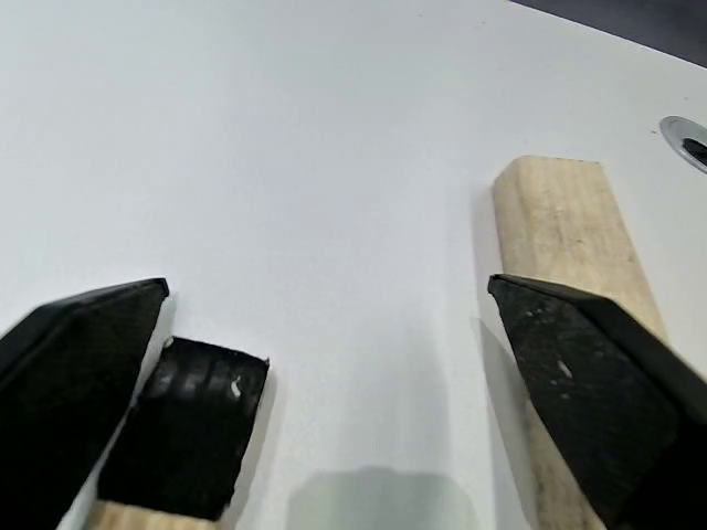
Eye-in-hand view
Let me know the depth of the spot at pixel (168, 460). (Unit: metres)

about 0.073m

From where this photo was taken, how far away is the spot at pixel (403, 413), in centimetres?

about 9.3cm

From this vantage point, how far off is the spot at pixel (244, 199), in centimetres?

about 12.1cm

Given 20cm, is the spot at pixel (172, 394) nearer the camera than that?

yes

